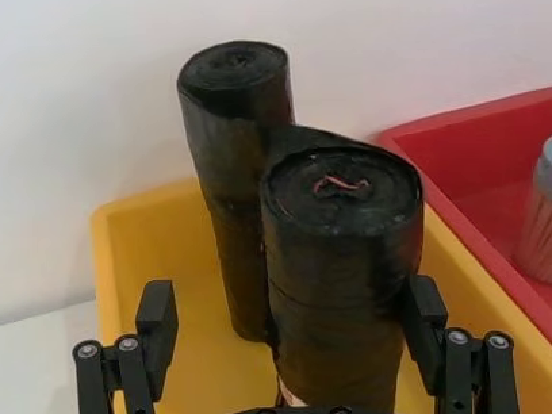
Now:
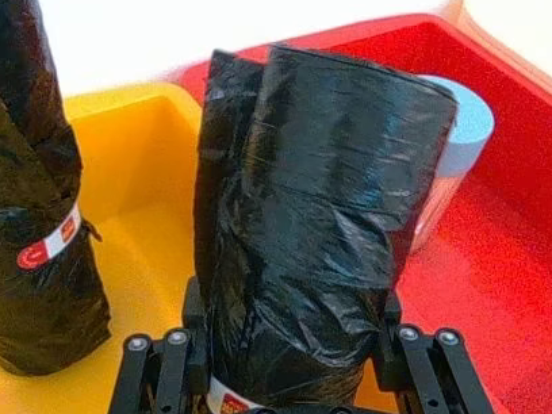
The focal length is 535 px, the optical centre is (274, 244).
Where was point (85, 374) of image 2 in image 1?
hidden
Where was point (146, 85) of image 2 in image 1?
hidden
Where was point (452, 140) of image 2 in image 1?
out of view
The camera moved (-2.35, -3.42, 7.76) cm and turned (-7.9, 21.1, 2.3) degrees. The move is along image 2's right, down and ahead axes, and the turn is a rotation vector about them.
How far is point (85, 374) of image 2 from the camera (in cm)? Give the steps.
Same point in image 1: hidden, so can't triangulate
Depth ≈ 22.5 cm
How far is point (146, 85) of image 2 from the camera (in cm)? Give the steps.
Same point in image 1: hidden, so can't triangulate
Depth ≈ 24.8 cm
